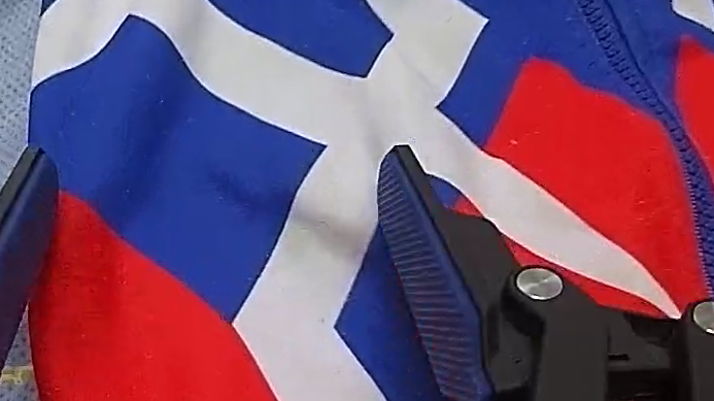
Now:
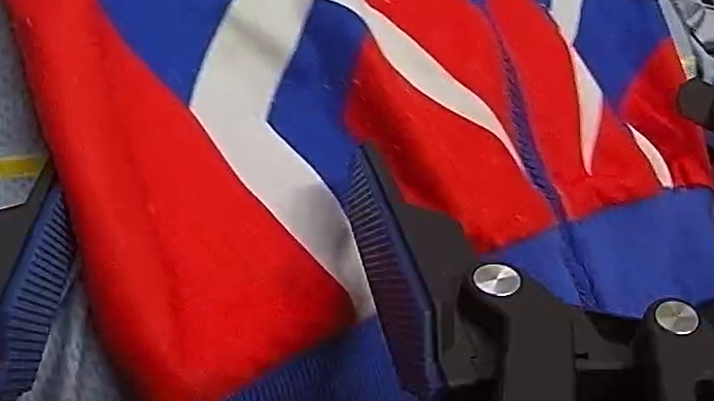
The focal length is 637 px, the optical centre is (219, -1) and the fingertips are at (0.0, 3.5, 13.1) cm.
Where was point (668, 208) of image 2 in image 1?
out of view
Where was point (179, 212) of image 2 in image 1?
out of view
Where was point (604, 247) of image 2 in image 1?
out of view
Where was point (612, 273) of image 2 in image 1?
out of view
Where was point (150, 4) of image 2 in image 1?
[204, 214]
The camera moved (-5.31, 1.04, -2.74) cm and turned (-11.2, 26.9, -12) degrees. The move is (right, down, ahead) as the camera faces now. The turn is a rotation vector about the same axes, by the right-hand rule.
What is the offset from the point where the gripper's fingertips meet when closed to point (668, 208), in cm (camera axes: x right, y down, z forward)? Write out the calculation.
In image 1: out of view, so can't triangulate
Estimated depth ≈ 19.2 cm
Right of the camera ≈ 17.4 cm
Down from the camera ≈ 8.1 cm
From the fingertips = (right, down, depth) - fingertips = (17.4, 8.1, 19.2) - (0.0, 3.5, 13.1) = (17.4, 4.6, 6.1) cm
If I closed now, would that point be between the fingertips? no
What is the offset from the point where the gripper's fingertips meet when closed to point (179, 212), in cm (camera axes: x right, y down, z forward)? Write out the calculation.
In image 1: out of view, so can't triangulate
Estimated depth ≈ 11.4 cm
Right of the camera ≈ -0.7 cm
Down from the camera ≈ 4.0 cm
From the fingertips = (right, down, depth) - fingertips = (-0.7, 4.0, 11.4) - (0.0, 3.5, 13.1) = (-0.7, 0.5, -1.7) cm
If I closed now, would that point be between the fingertips? yes
